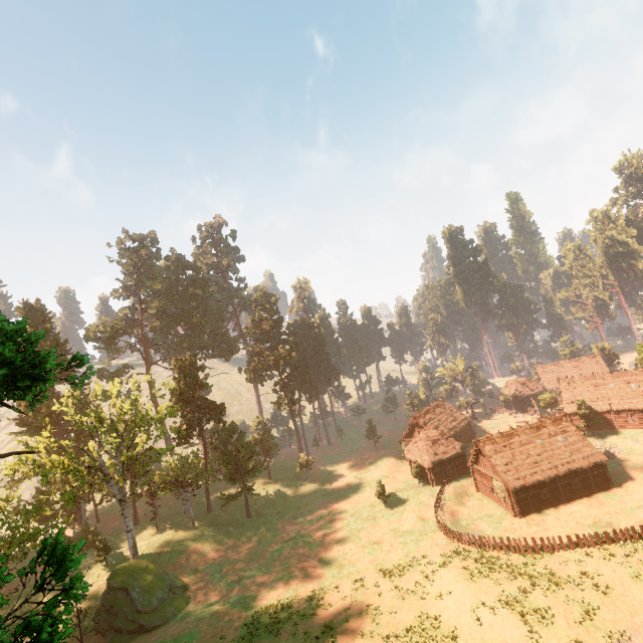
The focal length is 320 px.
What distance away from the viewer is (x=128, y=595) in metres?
31.6

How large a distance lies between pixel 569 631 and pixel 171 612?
33.6 meters

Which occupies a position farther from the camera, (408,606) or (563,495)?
(563,495)

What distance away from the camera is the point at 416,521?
3759 cm

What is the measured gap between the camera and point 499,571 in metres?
25.3

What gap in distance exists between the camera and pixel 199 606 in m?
32.1

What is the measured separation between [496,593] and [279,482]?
4030 centimetres

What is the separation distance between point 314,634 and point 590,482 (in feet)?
112

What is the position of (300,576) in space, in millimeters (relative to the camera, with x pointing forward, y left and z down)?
(33375, 2138, 26439)

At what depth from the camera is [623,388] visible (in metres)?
49.9

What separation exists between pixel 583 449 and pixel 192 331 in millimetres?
66070

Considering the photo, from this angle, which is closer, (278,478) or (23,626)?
(23,626)

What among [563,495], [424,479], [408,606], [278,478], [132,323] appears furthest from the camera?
[132,323]

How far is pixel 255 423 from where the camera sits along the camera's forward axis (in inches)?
2296

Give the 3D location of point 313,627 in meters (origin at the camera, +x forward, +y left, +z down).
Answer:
(25.83, 0.61, 24.58)

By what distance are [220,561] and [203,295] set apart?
4718cm

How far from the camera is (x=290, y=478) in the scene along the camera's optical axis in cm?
5828

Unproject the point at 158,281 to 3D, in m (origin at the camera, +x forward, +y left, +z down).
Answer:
(65.94, 33.48, -8.14)

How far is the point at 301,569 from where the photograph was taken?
113ft

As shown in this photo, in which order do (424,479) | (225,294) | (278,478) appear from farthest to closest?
(225,294), (278,478), (424,479)

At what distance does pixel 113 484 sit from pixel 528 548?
1653 inches

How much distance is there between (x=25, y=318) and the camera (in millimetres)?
10414

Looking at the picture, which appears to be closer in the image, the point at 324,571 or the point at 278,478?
the point at 324,571
